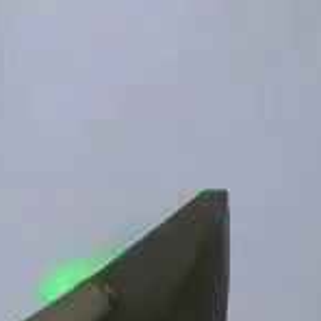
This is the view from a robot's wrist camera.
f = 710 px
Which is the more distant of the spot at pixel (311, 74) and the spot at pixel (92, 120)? the spot at pixel (92, 120)
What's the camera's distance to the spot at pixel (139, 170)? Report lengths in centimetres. about 27.7 cm
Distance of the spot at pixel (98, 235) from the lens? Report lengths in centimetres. about 28.2 cm
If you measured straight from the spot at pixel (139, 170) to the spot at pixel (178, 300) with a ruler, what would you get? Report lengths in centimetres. about 20.5 cm
